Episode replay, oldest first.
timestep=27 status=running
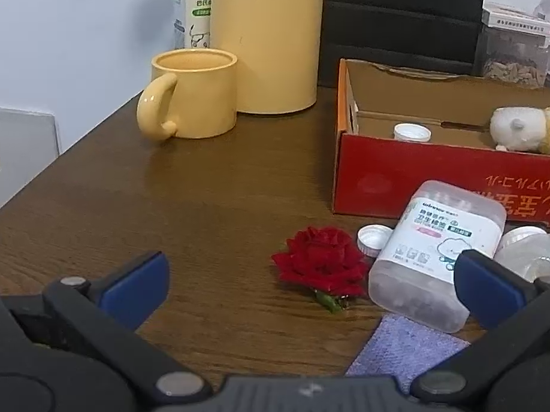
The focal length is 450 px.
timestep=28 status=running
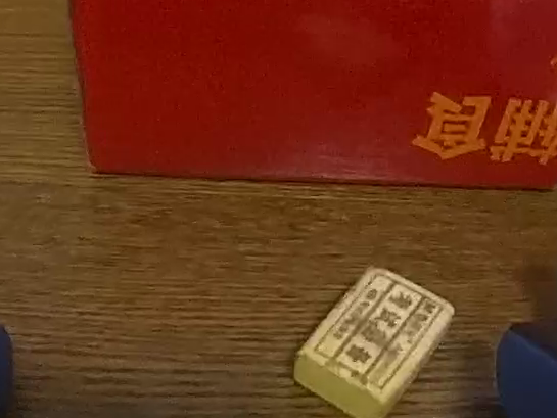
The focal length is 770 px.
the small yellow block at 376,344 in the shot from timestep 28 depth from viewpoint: 147 mm
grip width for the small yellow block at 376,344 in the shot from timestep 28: 22 mm
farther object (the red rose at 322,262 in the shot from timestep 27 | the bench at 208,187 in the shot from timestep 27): The bench
